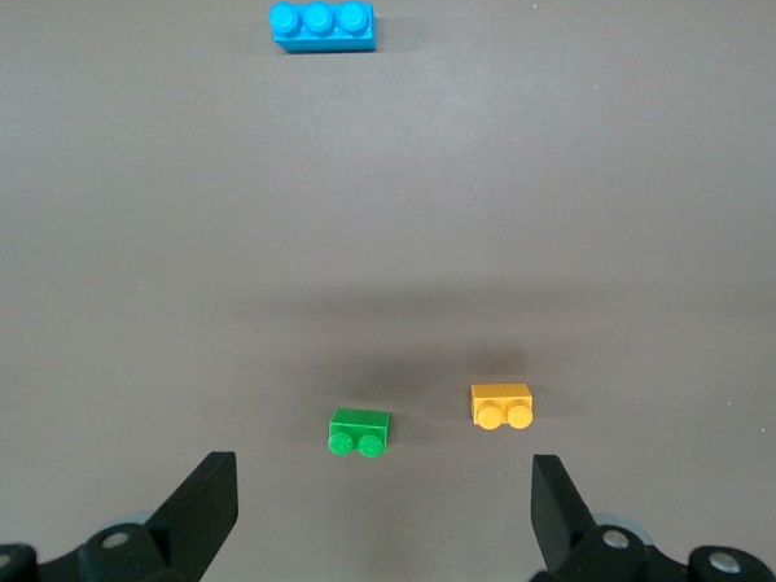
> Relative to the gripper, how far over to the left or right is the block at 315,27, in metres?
Left by 0.085 metres.
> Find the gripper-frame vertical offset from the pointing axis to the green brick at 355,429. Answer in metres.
Down by 0.134 metres.
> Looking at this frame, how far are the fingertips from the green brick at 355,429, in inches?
15.4 inches.
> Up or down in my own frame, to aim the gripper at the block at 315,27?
Up.
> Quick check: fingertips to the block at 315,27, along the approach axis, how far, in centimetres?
31.7 centimetres.
